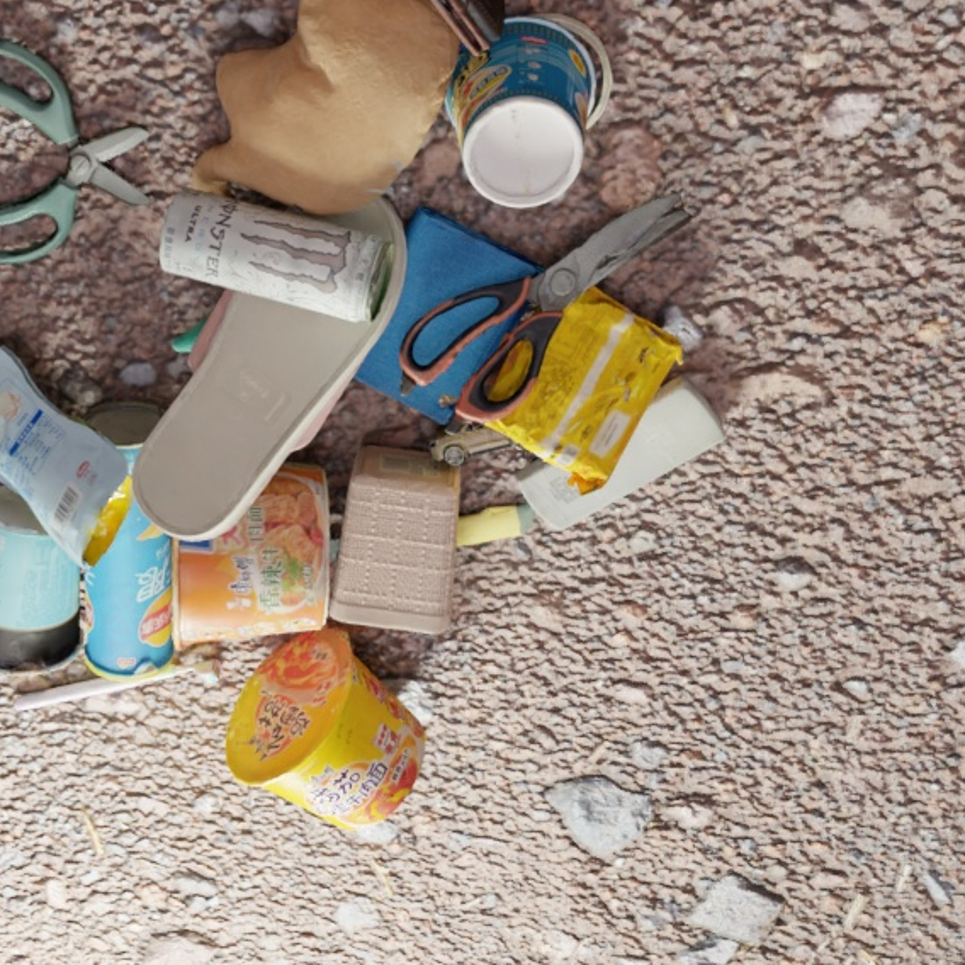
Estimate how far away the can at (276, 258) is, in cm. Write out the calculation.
Opposite edges: (162, 224), (384, 284)
True span ≈ 15.1 cm
Span in the image = √((384 - 162)² + (284 - 224)²) = 230 px
Focal length ≈ 1560 px
Depth = focal length · true span / span in the image = 1560 · 15.1 / 230 = 102.4 cm
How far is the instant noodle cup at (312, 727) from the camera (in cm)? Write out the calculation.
Opposite edges: (241, 689), (418, 772)
True span ≈ 15.6 cm
Span in the image = √((418 - 241)² + (772 - 689)²) = 195 px
Depth = focal length · true span / span in the image = 1560 · 15.6 / 195 = 124.8 cm
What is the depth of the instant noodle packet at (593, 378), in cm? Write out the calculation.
Opposite edges: (621, 304), (530, 452)
True span ≈ 12.0 cm
Span in the image = √((621 - 530)² + (452 - 304)²) = 174 px
Depth = focal length · true span / span in the image = 1560 · 12.0 / 174 = 107.6 cm
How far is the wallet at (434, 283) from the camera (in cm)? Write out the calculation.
Opposite edges: (482, 235), (395, 400)
True span ≈ 13.0 cm
Span in the image = √((482 - 395)² + (400 - 235)²) = 187 px
Depth = focal length · true span / span in the image = 1560 · 13.0 / 187 = 108.4 cm
